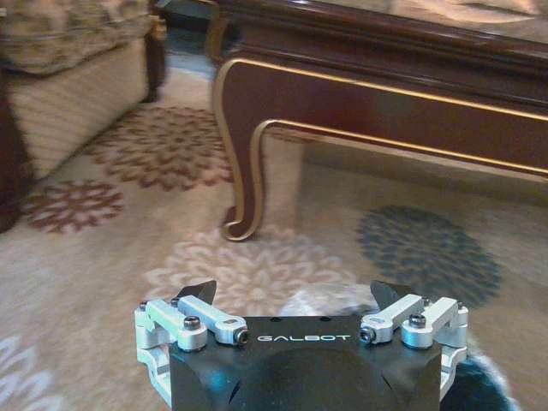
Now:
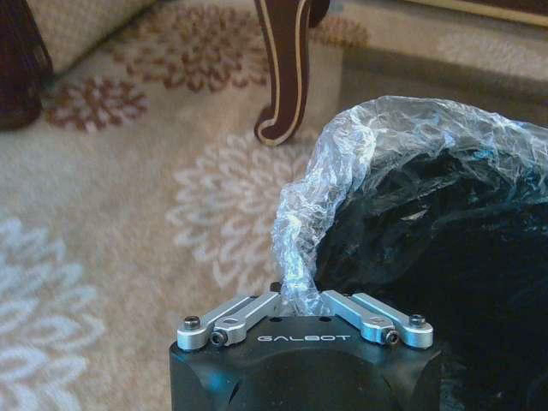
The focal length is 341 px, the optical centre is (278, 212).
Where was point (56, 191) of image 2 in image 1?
[30, 296]
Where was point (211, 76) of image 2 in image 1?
[183, 175]
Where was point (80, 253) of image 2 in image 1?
[49, 360]
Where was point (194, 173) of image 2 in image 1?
[164, 272]
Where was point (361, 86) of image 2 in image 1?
[318, 181]
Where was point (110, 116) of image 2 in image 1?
[88, 217]
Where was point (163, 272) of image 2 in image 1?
[130, 376]
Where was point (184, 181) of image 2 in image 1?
[155, 280]
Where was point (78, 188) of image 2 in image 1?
[52, 292]
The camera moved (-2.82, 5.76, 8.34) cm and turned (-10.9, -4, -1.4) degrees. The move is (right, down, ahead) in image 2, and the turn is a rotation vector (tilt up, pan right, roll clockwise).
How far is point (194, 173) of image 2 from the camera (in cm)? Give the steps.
Match in image 1: (164, 272)
Lens distortion: small
Corrected for the turn = (164, 272) rotated by (10.9, 4, 1.4) degrees = (191, 204)
Shift in y = 204 - 173 = 31 px
Pixels from centre = 204 - 212 = -8 px
Depth = (focal length * move down - pixels from centre * move ahead) / shift = (341 * 5.76 - (-8) * 8.34) / 31 = (1964.16 - (-66.72)) / 31 = 2030.88 / 31 = 65.5 cm
